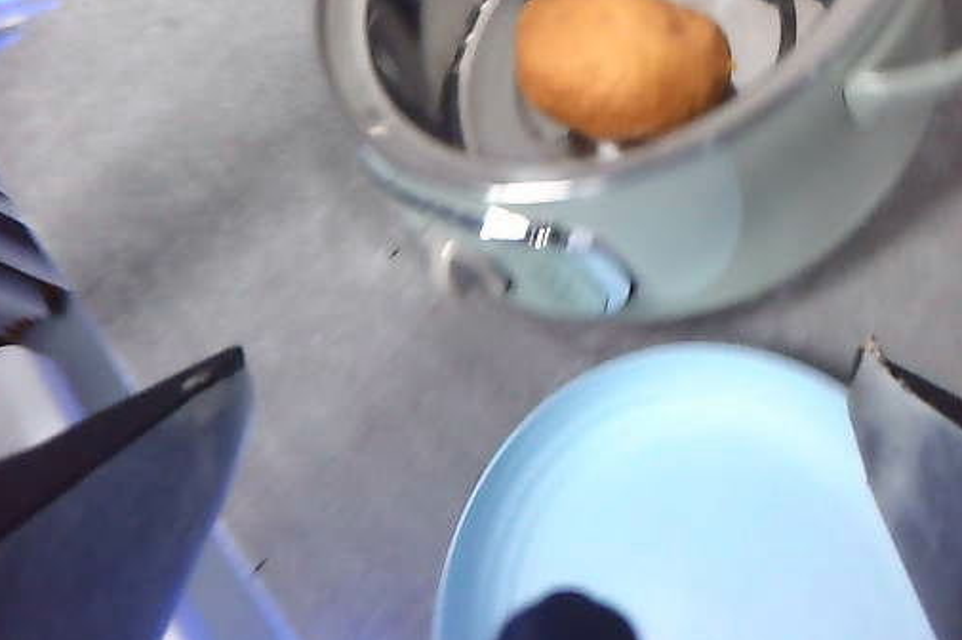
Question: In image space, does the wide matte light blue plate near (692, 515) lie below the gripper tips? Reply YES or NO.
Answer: YES

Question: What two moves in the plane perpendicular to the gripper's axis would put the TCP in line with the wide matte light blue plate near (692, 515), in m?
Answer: 0.055 m right, 0.165 m down

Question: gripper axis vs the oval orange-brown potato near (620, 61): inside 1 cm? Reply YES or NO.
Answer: NO

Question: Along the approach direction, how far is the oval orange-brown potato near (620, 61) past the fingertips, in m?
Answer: roughly 0.210 m

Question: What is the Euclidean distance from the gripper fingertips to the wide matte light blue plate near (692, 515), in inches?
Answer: roughly 9.3 in

